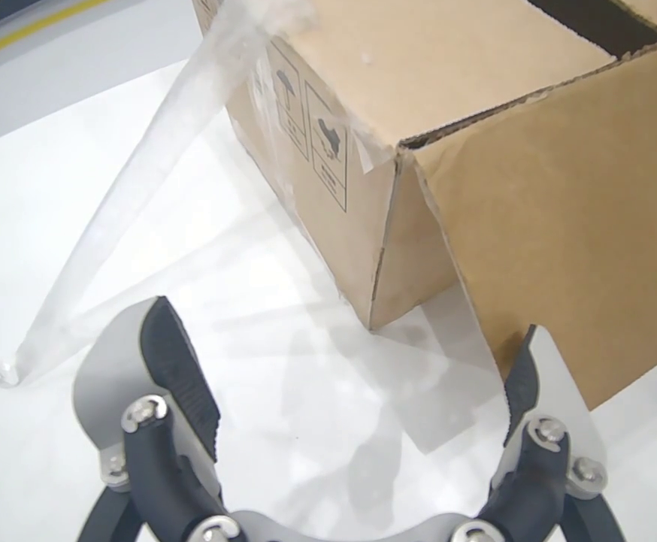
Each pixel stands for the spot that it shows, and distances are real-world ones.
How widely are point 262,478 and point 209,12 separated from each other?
11.51 inches

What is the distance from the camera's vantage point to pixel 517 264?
4.89 inches

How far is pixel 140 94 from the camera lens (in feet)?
1.29

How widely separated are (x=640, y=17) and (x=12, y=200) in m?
0.48

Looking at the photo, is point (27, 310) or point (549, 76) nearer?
point (549, 76)

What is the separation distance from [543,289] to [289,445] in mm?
173

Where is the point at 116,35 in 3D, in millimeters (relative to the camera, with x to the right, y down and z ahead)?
(-901, -997, 1597)

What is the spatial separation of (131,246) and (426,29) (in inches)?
10.34

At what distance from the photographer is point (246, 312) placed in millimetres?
267

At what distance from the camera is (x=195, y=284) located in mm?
280

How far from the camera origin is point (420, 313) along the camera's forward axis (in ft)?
0.85

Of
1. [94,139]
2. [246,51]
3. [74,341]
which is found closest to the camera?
[246,51]

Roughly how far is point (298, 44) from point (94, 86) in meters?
1.67

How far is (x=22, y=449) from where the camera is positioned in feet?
0.73

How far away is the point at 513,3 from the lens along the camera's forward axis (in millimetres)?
164

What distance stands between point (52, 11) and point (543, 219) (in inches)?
96.09

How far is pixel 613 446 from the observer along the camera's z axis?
20.6cm

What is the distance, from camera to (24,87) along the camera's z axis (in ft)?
4.78

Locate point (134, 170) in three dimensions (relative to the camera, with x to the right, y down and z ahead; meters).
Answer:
(-0.099, -0.051, 0.190)

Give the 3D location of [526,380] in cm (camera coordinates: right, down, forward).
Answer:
(5.7, 3.1, 9.7)

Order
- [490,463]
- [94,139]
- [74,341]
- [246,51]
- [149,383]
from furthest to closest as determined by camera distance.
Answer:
[94,139]
[74,341]
[490,463]
[246,51]
[149,383]

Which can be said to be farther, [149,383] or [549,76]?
[549,76]
